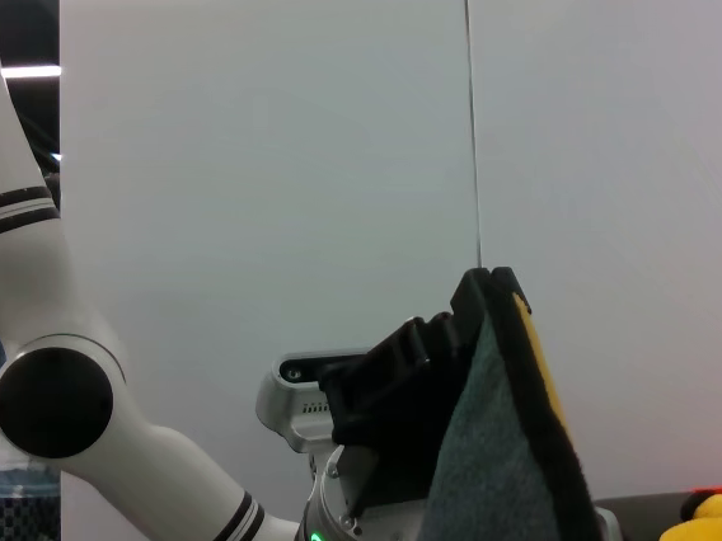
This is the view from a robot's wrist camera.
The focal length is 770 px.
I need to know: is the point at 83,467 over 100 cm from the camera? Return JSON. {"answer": false}
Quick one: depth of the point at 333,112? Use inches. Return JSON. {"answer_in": 29.3}
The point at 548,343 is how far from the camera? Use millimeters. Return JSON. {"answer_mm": 735}
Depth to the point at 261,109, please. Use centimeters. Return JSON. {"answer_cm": 74.4}
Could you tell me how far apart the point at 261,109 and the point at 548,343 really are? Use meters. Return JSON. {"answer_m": 0.355}
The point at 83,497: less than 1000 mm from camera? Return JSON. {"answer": true}
